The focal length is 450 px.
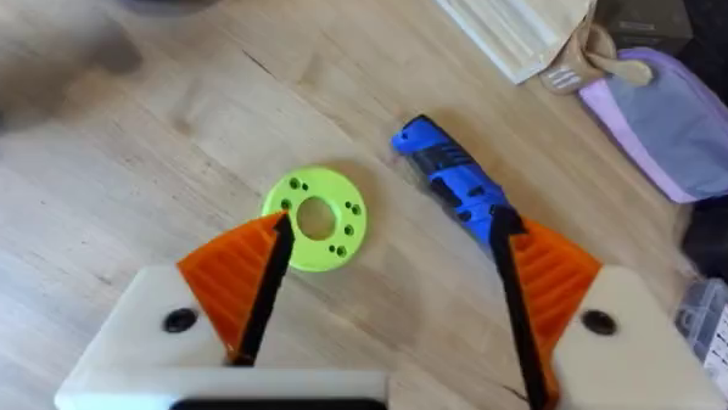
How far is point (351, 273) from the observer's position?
1.297 ft

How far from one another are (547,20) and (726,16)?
2.349 metres

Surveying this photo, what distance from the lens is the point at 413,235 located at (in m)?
0.421

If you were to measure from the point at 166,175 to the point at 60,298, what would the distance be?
0.112 meters

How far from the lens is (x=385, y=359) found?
1.297ft

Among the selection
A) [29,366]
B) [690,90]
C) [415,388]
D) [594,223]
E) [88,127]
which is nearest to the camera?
[29,366]

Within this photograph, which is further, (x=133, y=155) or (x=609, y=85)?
(x=609, y=85)

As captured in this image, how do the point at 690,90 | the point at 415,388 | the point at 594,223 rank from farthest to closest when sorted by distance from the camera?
the point at 594,223, the point at 690,90, the point at 415,388

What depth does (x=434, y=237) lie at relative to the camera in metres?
0.429

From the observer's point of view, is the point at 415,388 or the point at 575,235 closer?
the point at 415,388

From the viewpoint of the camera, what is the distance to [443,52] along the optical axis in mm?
462

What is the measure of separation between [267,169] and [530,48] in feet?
0.985

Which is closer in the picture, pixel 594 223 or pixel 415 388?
pixel 415 388

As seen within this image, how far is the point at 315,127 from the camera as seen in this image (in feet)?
1.322

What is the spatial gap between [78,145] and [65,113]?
26 mm

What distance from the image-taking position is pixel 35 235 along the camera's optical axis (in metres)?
0.321

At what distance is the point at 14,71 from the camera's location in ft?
1.082

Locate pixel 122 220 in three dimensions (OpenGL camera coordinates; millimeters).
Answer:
(-181, -12, -341)

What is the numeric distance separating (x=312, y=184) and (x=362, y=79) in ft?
0.399

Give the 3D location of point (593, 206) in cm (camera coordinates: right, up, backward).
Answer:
(26.4, -0.1, -50.4)

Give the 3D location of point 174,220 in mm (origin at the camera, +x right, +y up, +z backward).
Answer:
(-147, -12, -353)

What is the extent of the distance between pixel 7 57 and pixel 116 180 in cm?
11.3

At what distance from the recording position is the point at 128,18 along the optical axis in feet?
1.186
